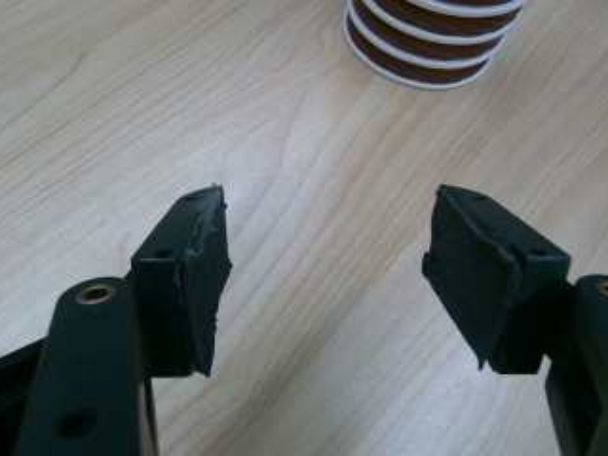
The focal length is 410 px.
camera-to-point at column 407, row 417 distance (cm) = 15
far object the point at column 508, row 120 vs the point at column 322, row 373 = point at column 508, row 120
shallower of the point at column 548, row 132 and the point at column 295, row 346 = point at column 295, row 346
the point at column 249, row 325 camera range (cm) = 16
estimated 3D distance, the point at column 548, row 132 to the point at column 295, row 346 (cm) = 17
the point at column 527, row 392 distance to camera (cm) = 15
